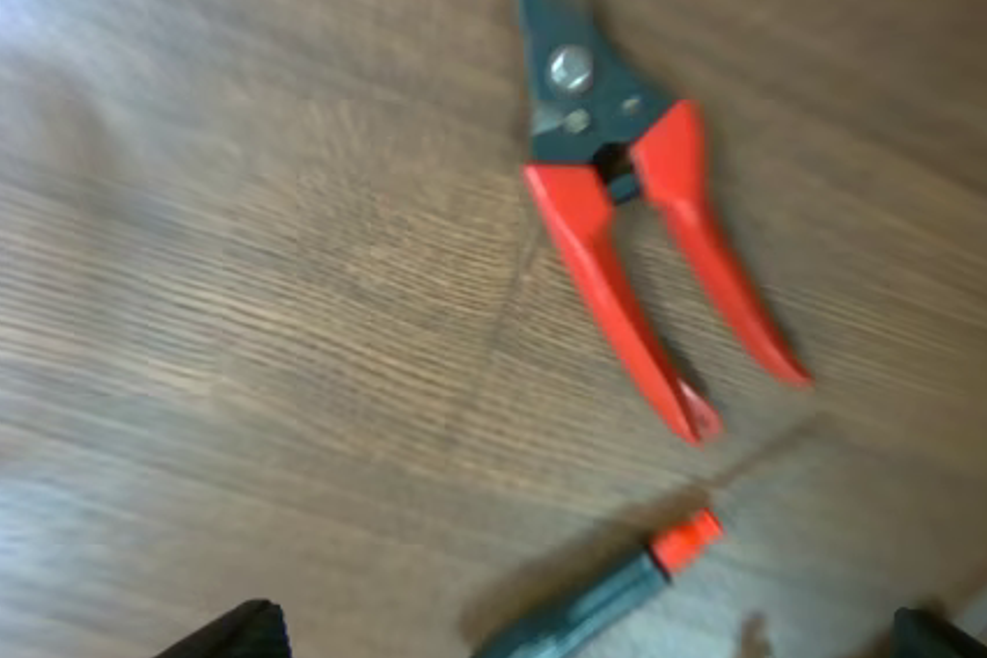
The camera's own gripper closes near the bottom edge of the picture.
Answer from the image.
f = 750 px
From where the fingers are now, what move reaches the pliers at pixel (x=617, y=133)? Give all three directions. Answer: 8 millimetres to the right, 43 millimetres up and 145 millimetres forward to reach the pliers.
